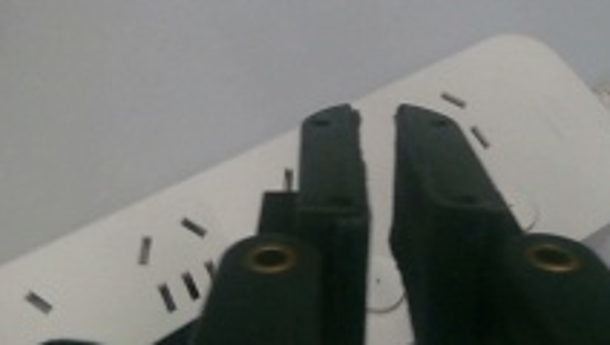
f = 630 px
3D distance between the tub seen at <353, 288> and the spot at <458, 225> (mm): Not in the image
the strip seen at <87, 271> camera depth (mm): 165
